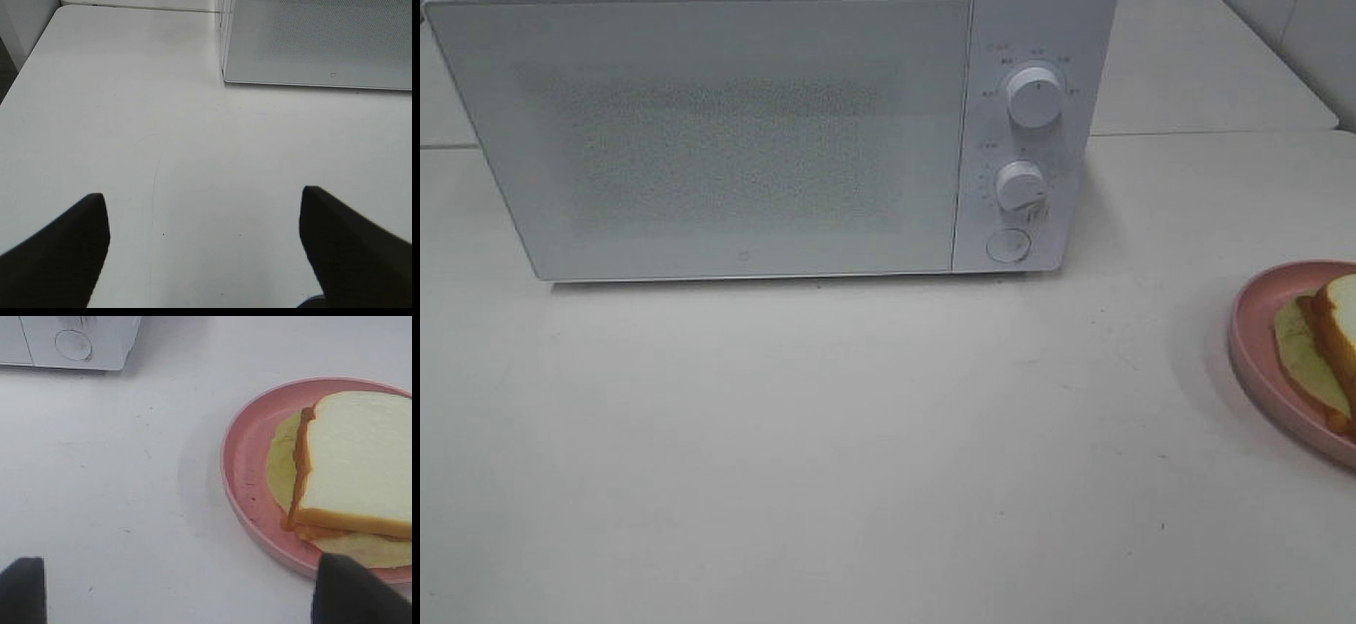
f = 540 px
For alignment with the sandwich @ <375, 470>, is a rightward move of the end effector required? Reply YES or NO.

YES

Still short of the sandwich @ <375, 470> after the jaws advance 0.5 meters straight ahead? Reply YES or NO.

NO

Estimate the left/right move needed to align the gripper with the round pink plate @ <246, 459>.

right: 0.065 meters

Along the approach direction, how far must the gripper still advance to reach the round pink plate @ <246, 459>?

0.326 meters

